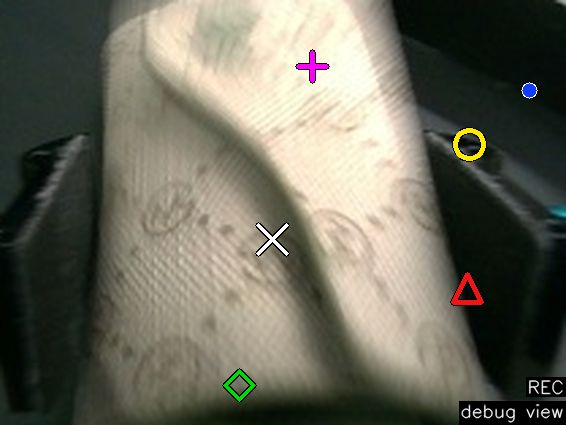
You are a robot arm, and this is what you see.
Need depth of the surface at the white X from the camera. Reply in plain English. The distance from the camera to the surface at the white X comes out to 7.7 cm.
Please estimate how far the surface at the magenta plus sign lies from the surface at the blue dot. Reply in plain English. In the real scene, the surface at the magenta plus sign and the surface at the blue dot are separated by 9.3 cm, point to point.
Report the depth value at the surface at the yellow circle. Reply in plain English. Seen from the camera, the surface at the yellow circle lies at a depth of 10.1 cm.
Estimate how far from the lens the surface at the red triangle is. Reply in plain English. From the viewpoint of this photo, the surface at the red triangle is 9.1 cm away.
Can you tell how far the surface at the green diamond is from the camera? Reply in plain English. The surface at the green diamond appears at a camera distance of 7.1 cm.
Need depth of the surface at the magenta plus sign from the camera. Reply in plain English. Seen from the camera, the surface at the magenta plus sign lies at a depth of 8.8 cm.
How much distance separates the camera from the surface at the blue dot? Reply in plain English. The camera sees the surface at the blue dot at a depth of 16.0 cm.
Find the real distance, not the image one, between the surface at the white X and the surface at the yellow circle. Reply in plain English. The 3D distance between the surface at the white X and the surface at the yellow circle comes to 4.3 cm.
